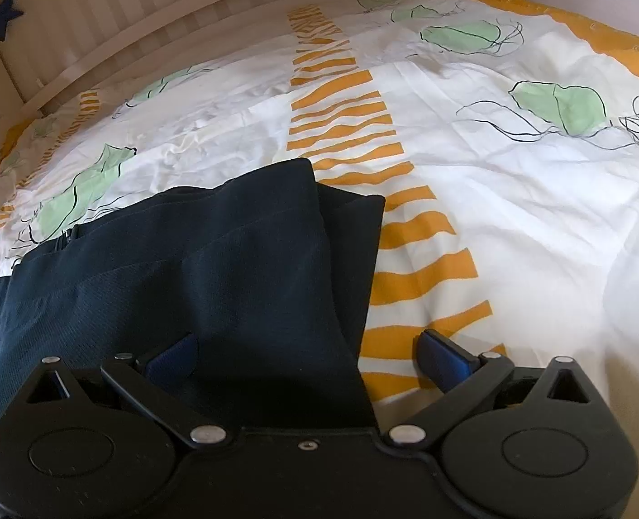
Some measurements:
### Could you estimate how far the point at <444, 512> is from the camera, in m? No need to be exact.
0.04

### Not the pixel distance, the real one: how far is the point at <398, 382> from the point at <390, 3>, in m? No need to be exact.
0.91

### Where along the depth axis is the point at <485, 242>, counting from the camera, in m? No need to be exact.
0.15

